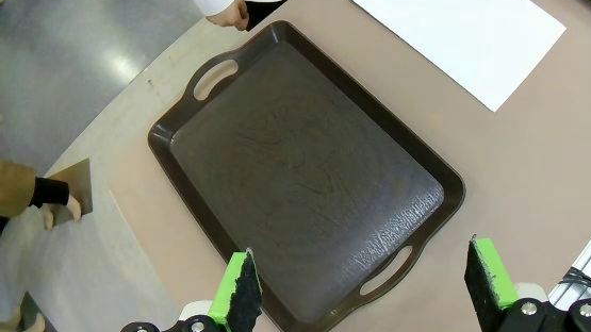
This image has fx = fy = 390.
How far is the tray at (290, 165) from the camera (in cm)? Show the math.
True span ~ 29.1 cm
Edges: (223, 256), (372, 96)
Span in the image = sqrt((372 - 223)**2 + (256 - 96)**2) = 219 px
Depth = focal length * true span / span in the image = 390 * 29.1 / 219 = 51.8 cm
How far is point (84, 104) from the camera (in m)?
1.743
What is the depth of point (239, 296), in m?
0.108
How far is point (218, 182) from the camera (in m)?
0.527
